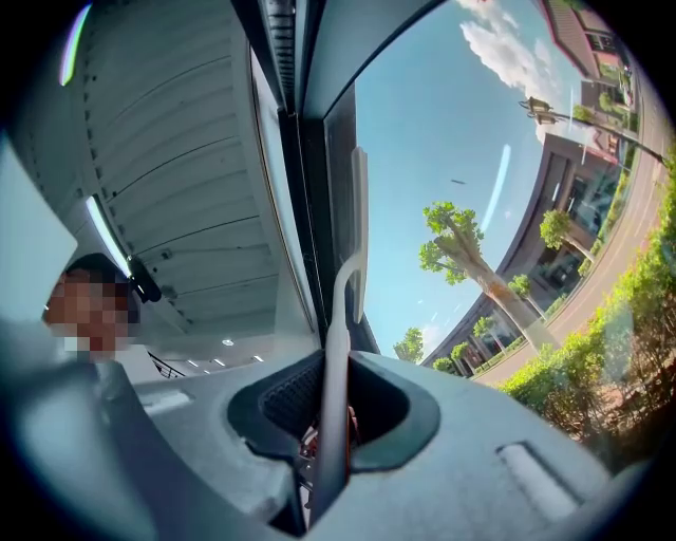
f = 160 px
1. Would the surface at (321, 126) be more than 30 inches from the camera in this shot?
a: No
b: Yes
a: No
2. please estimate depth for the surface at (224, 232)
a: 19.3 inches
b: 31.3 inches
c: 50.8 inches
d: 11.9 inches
c: 50.8 inches
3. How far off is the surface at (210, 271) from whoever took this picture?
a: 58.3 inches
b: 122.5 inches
a: 58.3 inches
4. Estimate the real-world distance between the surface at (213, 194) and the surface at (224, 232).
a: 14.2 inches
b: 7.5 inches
a: 14.2 inches
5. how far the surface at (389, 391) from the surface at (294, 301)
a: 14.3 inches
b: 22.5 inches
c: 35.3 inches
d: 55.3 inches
c: 35.3 inches
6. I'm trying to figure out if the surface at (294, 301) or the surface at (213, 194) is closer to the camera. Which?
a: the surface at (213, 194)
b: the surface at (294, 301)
b: the surface at (294, 301)
